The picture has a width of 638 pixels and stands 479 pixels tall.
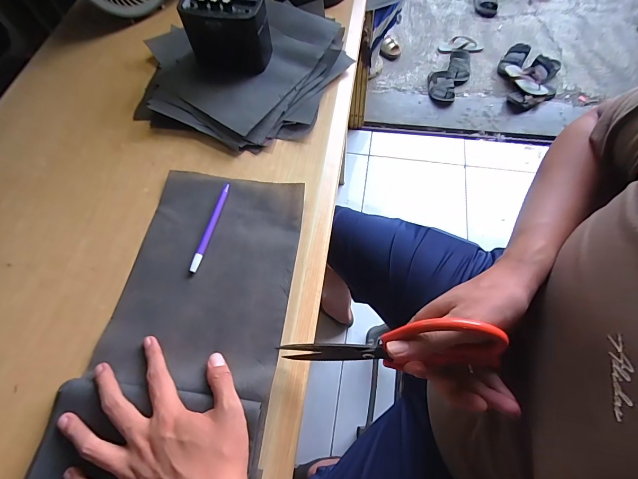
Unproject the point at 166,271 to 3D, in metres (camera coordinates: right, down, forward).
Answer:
(-0.195, 0.040, 0.424)

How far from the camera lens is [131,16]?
0.636 metres

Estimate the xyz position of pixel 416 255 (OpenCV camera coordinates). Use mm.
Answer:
(173, 29, 590)

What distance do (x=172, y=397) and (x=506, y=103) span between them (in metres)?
1.792

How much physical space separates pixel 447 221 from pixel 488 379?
1.298 m

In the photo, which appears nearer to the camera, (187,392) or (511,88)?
(187,392)

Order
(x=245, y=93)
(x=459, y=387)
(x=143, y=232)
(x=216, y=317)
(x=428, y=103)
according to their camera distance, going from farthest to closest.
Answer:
(x=428, y=103) > (x=245, y=93) > (x=143, y=232) > (x=216, y=317) > (x=459, y=387)

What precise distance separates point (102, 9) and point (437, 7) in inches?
85.94

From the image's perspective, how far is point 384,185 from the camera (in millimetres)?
1503

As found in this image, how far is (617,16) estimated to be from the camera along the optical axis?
1.944 metres

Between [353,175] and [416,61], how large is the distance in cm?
87.4

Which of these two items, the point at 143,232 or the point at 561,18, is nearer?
the point at 143,232

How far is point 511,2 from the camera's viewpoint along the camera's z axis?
2.113 m

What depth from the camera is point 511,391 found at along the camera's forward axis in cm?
29.0

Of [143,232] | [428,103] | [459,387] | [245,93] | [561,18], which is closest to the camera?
[459,387]

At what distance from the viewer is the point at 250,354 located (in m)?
0.373

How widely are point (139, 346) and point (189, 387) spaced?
83mm

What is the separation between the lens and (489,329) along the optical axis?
258 millimetres

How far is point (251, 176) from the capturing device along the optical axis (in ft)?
1.578

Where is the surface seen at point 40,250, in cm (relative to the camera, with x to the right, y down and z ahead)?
(-36.9, 1.5, 43.9)

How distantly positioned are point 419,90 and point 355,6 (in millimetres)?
1120

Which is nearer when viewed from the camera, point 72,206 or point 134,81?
point 72,206

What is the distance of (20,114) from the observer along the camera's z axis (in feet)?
1.803
